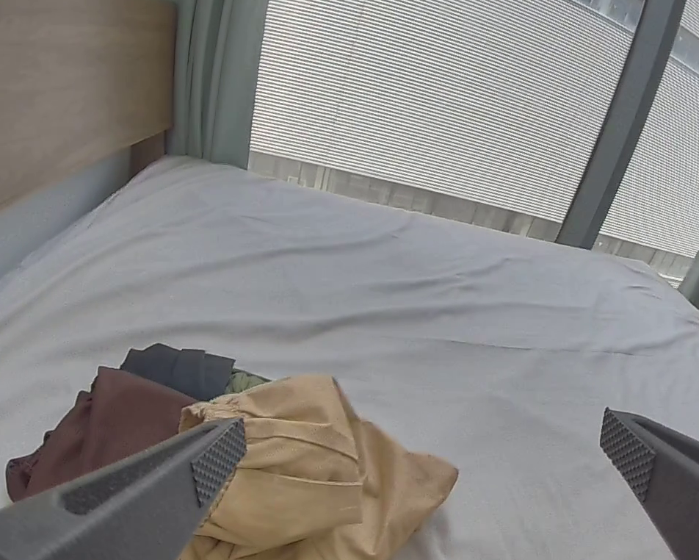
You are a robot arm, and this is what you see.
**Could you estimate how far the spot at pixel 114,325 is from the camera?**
About 52.7 cm

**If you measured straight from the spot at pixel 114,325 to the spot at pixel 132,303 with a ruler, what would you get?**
About 5.8 cm

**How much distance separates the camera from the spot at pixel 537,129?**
About 126.0 cm

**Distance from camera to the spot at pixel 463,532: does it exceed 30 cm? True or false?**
True

